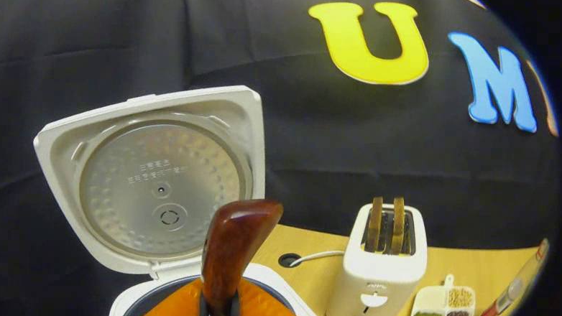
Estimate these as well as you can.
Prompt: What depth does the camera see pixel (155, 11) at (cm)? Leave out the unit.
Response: 71.5

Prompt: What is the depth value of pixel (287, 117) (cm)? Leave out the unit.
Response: 76.1

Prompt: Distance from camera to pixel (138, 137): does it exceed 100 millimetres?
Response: Yes

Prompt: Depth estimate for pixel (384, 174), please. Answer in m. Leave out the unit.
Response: 0.711

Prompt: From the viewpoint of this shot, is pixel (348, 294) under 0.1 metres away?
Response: No

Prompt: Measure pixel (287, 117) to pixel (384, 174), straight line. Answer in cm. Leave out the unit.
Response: 38.0

